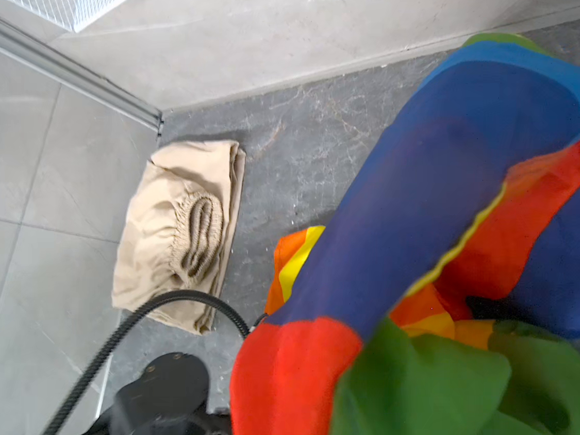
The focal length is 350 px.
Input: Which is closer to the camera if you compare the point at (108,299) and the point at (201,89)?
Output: The point at (201,89).
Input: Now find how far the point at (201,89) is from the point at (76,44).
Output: 213 mm.
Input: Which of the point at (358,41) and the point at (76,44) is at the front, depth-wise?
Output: The point at (358,41).
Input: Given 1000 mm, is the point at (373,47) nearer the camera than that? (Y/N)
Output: Y.
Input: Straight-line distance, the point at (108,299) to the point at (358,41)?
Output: 706 mm.
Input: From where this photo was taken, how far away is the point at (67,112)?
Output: 719 mm.
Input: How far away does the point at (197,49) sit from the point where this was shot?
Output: 564 mm.
